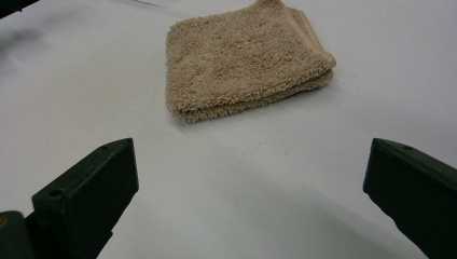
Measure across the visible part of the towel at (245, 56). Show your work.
True size ≈ 13.4 cm
Edges: (166, 78), (317, 37)
Size in pixels = √((317 − 166)² + (78 − 37)²) = 156 px
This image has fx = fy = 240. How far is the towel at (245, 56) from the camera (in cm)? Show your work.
Distance = focal length × true size ÷ size in pixels = 240 × 13.4 ÷ 156 = 20.6 cm
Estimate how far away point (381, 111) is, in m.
0.154
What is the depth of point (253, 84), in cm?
17.4
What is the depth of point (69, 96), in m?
0.247
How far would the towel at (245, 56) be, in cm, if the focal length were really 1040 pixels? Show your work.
Distance = focal length × true size ÷ size in pixels = 1040 × 13.4 ÷ 156 = 89.3 cm
